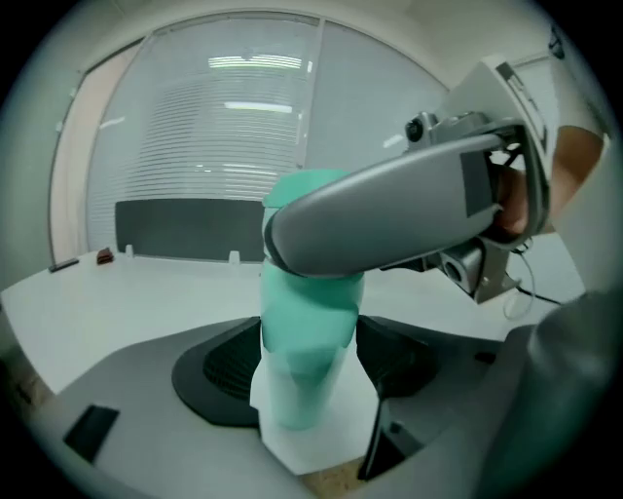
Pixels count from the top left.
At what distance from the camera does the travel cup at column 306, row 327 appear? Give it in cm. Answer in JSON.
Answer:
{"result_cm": 6.7}
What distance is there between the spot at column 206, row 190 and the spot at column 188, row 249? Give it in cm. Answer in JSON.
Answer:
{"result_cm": 25.3}
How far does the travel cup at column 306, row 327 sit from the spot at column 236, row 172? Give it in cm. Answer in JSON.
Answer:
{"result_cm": 64.4}
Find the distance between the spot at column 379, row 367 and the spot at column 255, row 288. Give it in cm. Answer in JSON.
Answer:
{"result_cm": 40.2}
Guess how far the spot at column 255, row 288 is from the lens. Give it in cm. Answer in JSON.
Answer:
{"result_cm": 40.5}
